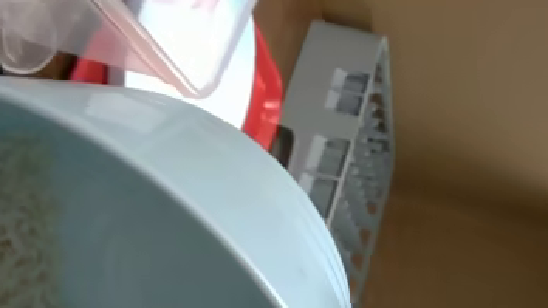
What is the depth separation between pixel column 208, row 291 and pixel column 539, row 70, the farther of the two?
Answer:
52.2 cm
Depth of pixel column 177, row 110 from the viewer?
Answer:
10.1 cm
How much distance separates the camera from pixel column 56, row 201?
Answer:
13.6 cm
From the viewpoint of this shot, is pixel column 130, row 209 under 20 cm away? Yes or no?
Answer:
Yes
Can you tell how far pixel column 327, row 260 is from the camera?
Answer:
9.5 cm
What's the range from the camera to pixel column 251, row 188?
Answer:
9.1 cm
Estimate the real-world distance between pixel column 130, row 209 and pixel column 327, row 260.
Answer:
6.1 cm
